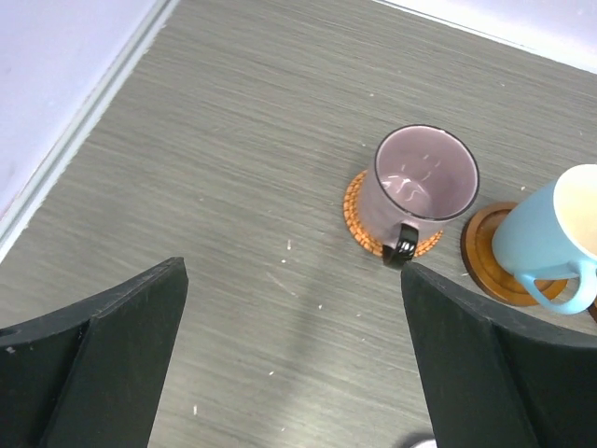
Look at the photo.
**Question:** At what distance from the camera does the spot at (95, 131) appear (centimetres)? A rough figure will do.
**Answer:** ~39 centimeters.

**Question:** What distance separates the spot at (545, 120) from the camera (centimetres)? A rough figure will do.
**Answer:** ~44 centimeters.

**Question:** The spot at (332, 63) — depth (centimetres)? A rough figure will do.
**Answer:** ~45 centimeters.

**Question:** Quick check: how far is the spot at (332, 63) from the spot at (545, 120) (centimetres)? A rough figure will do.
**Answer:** ~27 centimeters.

